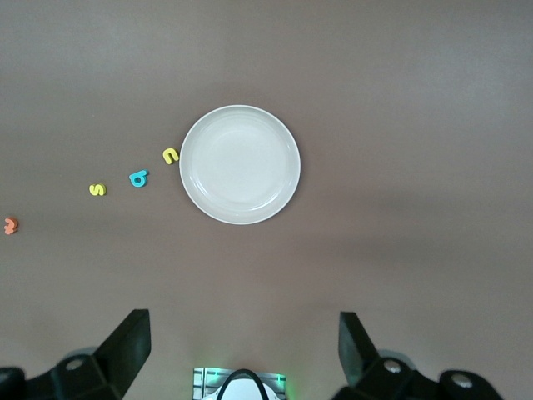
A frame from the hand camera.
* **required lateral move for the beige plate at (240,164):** left
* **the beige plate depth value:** 21.7 in
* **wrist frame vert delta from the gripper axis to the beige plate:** up by 3.0 in
